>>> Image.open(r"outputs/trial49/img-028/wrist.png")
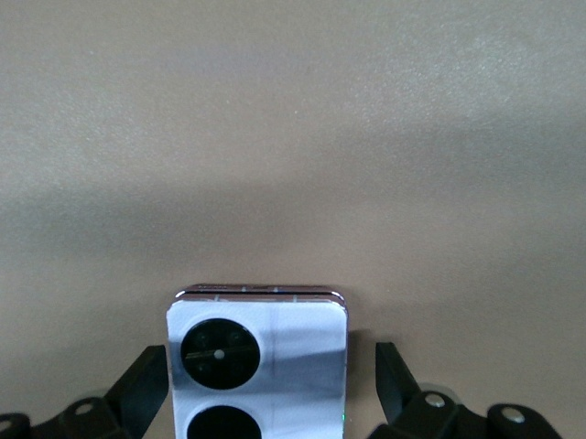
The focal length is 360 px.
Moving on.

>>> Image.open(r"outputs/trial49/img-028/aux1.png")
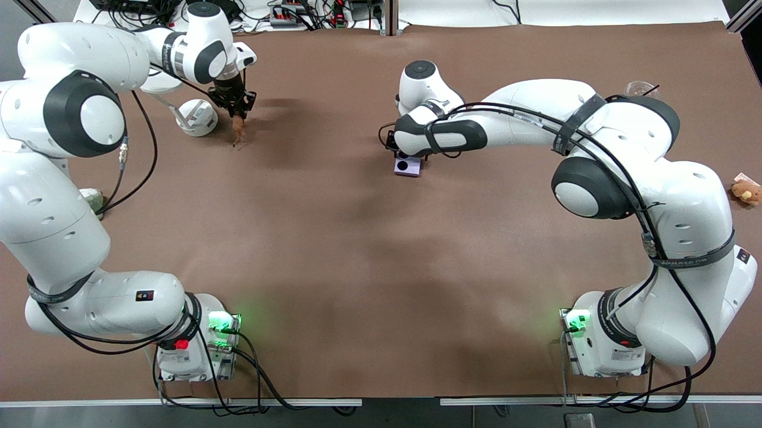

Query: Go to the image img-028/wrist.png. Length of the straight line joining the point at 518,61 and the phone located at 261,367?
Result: 158mm.
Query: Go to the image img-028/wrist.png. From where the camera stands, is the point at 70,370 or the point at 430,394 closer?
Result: The point at 430,394.
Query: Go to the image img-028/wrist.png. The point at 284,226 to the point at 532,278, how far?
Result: 113mm.
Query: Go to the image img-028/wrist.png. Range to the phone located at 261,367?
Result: 140mm.
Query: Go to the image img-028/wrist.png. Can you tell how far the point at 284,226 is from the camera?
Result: 152mm.
